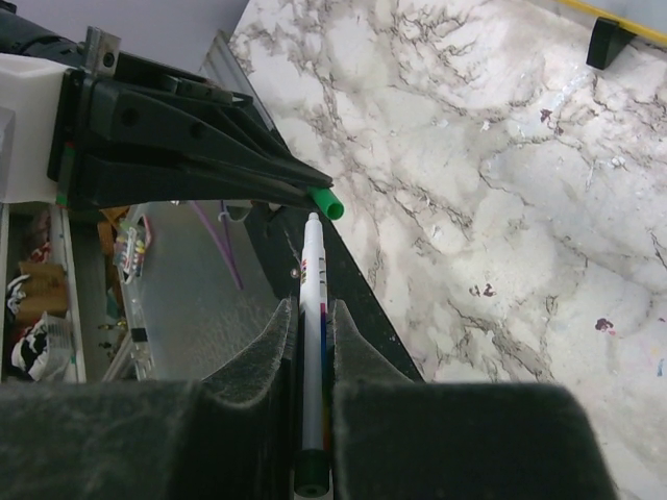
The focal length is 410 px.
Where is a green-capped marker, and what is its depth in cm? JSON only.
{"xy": [325, 198], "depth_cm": 22.8}
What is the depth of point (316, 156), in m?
0.48
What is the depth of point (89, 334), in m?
2.15
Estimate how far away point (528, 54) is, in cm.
30.7
